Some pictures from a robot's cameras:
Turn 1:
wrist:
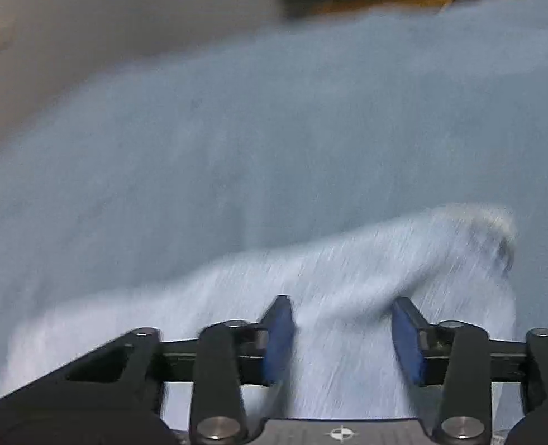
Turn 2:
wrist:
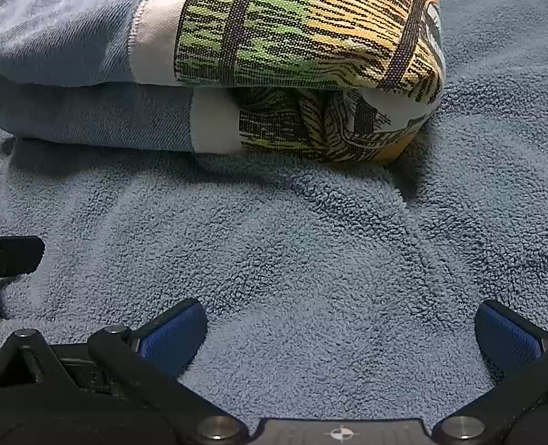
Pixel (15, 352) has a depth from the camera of 7.7 cm.
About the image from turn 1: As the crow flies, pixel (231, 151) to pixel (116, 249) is 15.4 cm.
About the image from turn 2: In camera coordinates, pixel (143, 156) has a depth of 21.1 cm.
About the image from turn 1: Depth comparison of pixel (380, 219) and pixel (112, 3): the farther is pixel (112, 3).
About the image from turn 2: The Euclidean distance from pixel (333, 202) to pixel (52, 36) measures 15.4 cm.
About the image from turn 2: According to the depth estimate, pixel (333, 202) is 16.7 cm from the camera.
